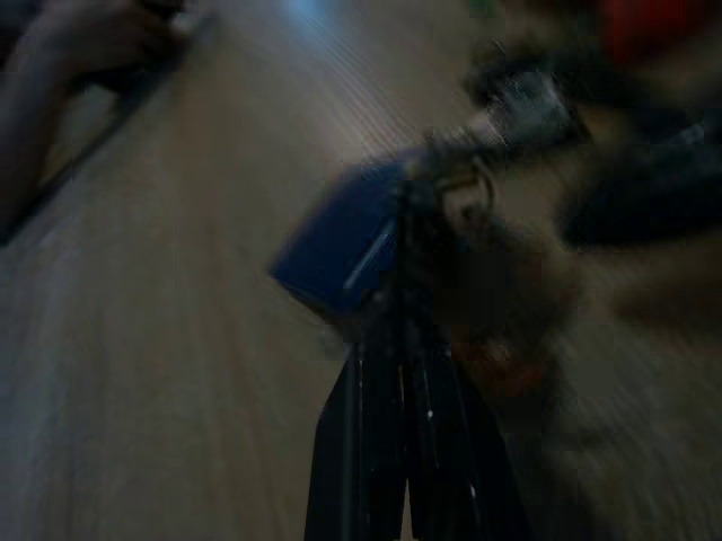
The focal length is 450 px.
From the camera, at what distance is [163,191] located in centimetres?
35.4

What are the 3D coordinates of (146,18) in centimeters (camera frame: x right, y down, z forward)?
(-23.4, -27.7, 48.0)

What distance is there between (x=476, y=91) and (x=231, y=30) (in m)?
0.350

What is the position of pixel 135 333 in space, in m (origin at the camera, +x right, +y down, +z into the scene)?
(-0.137, 0.037, 0.270)

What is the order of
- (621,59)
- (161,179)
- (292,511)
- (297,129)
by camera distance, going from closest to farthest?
(292,511) < (621,59) < (297,129) < (161,179)

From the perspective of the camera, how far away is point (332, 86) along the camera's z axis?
0.309 m

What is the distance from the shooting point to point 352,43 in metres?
0.327

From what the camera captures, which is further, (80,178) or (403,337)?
(80,178)

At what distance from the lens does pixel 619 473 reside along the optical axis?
0.119 metres

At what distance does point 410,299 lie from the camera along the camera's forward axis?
102 mm

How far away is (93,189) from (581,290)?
44.7 centimetres

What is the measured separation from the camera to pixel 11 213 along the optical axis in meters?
0.476

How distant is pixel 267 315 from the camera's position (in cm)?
22.1

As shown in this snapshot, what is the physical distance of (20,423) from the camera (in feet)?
0.927

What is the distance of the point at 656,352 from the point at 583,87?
0.383ft

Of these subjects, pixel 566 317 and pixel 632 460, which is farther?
pixel 566 317

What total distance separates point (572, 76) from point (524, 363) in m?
0.128

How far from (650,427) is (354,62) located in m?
0.281

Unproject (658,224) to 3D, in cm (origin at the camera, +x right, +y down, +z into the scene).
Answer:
(7.0, -1.1, 10.3)

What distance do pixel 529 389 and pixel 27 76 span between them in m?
0.544

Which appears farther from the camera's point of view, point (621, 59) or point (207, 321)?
point (207, 321)

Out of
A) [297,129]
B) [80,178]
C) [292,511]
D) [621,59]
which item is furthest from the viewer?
[80,178]

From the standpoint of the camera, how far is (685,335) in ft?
0.421
